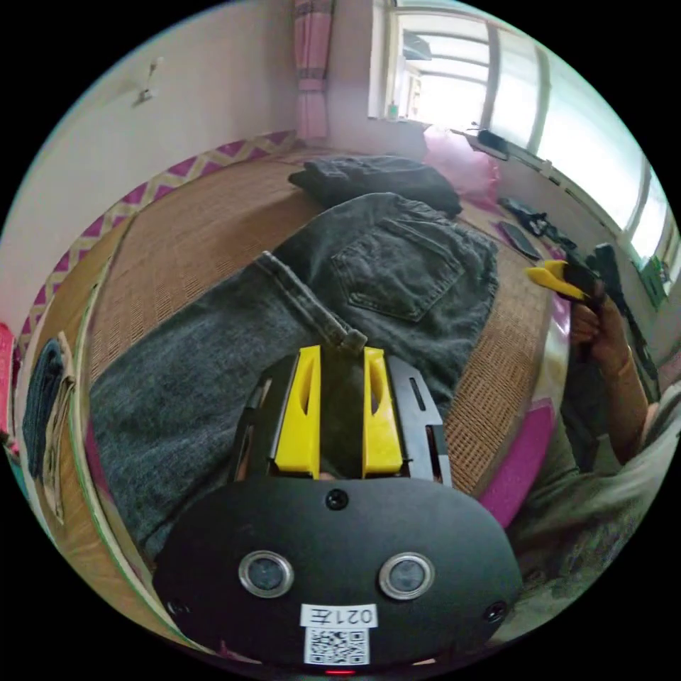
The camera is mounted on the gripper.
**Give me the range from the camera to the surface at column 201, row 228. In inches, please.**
About 17.6 in.

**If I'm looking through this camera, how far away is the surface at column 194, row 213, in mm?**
About 527 mm.

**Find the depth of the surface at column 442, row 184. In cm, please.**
About 44.4 cm.

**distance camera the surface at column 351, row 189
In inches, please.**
About 15.5 in.

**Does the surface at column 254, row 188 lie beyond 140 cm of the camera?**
No.

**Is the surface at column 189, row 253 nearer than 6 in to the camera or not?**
No.

